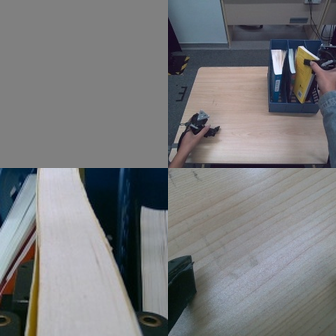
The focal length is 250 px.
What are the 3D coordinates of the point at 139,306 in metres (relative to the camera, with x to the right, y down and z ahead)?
(0.034, 0.034, 0.164)

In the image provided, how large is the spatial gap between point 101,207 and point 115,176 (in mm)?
40

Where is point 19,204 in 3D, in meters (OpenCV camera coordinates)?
(-0.050, -0.037, 0.191)

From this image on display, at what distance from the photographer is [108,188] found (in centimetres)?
25.4

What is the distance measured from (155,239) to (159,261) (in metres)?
0.021

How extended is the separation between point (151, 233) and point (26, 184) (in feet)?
0.349

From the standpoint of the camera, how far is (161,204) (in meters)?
0.257

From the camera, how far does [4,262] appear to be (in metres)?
0.156

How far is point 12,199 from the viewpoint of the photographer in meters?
0.190

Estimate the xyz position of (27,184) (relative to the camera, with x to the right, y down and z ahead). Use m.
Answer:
(-0.047, -0.056, 0.206)

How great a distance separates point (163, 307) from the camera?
6.41 inches

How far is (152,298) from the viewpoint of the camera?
0.548 ft

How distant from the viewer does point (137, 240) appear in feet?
0.645

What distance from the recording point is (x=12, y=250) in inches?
6.36

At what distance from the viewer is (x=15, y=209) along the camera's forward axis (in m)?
0.188
